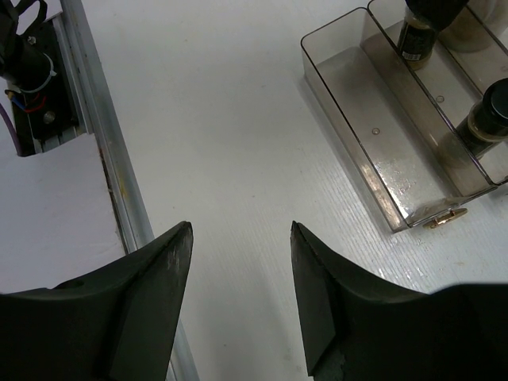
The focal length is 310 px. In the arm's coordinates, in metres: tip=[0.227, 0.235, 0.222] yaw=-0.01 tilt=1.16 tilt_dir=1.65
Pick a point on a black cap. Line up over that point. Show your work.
Black cap: at (490, 118)
Going straight down, the gripper lands at: (284, 258)
Gap right in the image ~ 0.174 m
Gap up in the image ~ 0.099 m
Image right, in the arm's axes = (cos(yaw), sin(yaw)) = (cos(-0.01), sin(-0.01)) = (1.000, -0.010)
Image up, in the arm's axes = (-sin(yaw), cos(yaw)) = (0.010, 1.000)
Move = gap right * image right + gap up * image up = 0.174 * (1.000, -0.010) + 0.099 * (0.010, 1.000) = (0.175, 0.097) m
Target = tip + move = (0.227, 0.235) + (0.175, 0.097) = (0.402, 0.332) m
Distance to move = sqrt(0.175**2 + 0.097**2) = 0.200 m
Lined up before moving (within 0.02 m)? 0.200 >= 0.02, so no
